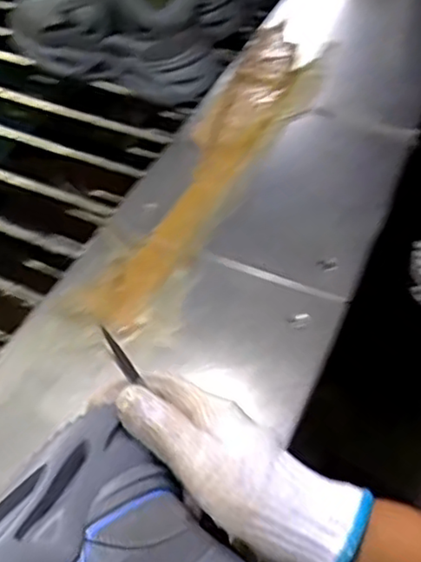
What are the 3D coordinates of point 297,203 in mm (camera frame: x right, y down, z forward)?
(87, -80, 700)

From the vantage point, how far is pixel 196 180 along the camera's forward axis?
27.23 inches

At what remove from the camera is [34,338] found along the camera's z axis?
0.55 m

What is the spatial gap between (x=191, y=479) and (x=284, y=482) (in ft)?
0.17

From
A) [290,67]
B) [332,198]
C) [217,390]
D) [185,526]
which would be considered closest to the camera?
[185,526]

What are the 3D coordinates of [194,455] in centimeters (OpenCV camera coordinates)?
(-1.0, 9.7, 37.2)

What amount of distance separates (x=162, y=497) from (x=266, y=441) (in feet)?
0.23

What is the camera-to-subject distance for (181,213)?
644 millimetres

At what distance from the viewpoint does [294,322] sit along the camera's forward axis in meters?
0.58

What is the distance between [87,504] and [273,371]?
0.23 m

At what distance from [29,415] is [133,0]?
1.665 ft

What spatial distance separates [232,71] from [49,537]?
67.8 centimetres

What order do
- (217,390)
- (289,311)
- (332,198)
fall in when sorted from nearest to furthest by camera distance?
(217,390) < (289,311) < (332,198)

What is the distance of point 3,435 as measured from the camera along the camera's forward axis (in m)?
0.48

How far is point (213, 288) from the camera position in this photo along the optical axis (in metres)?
0.59

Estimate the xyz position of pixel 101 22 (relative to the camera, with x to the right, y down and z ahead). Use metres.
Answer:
(-0.134, -0.316, 0.794)

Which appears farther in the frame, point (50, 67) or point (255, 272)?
point (50, 67)

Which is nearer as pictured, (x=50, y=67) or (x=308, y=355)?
(x=308, y=355)

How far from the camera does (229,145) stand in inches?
28.79

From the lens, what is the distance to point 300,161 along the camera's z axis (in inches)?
29.06

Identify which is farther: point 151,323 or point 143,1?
point 143,1

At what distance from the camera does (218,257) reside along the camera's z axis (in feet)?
2.02

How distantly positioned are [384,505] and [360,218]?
0.34m
